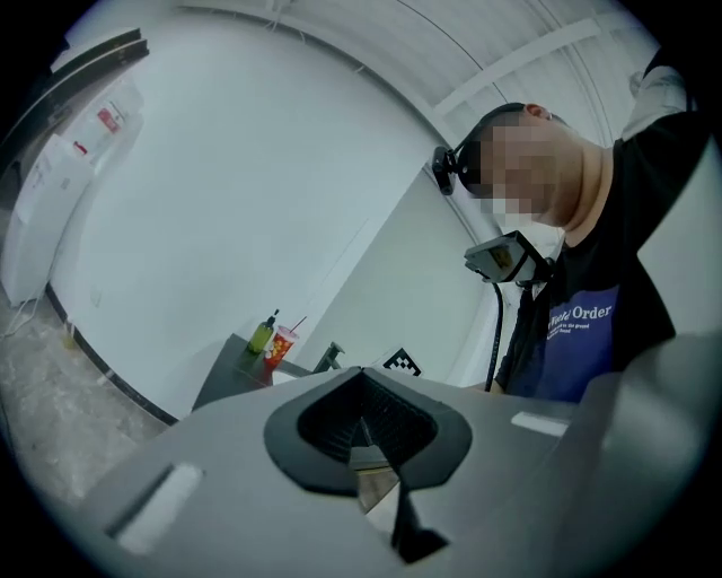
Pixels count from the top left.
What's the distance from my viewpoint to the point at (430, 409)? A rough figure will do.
approx. 6 cm
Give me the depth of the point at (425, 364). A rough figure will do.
approx. 138 cm
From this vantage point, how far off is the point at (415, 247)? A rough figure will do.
approx. 126 cm
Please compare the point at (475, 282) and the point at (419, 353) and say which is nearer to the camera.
the point at (419, 353)
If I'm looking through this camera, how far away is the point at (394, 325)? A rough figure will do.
approx. 119 cm
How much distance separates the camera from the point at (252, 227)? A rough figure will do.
approx. 66 cm
